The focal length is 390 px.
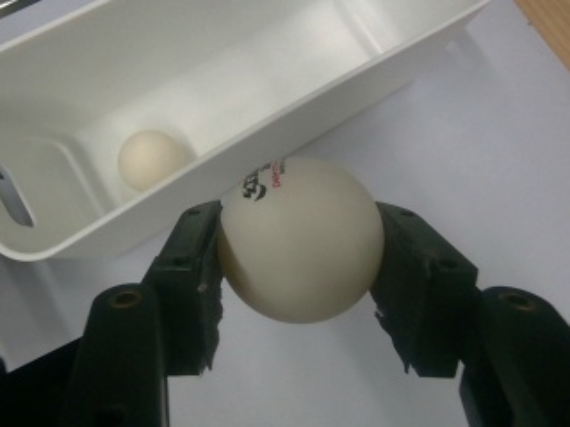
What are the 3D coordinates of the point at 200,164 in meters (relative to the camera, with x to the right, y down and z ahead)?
(-0.037, -0.021, 0.166)

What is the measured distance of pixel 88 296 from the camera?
24.1 cm

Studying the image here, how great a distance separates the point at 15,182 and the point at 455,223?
0.27m

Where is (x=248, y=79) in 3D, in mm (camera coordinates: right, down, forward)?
(-26, -96, 274)

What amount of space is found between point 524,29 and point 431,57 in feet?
0.39

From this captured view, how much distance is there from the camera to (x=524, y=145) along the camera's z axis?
0.945 ft

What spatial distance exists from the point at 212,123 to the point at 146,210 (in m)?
0.10

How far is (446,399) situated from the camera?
25.2cm

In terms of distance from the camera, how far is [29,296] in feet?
0.78

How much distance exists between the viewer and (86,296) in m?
0.24

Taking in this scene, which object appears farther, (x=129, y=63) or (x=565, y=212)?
(x=565, y=212)

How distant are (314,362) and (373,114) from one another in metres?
0.17

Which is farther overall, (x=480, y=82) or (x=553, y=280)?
(x=480, y=82)

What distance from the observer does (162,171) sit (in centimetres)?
22.6

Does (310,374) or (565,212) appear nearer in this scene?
(310,374)

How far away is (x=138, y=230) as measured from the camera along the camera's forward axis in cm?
20.6

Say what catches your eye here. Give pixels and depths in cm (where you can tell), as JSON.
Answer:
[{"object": "long white plastic bin", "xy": [255, 63], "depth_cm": 27.6}, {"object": "round white ball", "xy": [300, 241]}]

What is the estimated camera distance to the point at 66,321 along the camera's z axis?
23.7cm
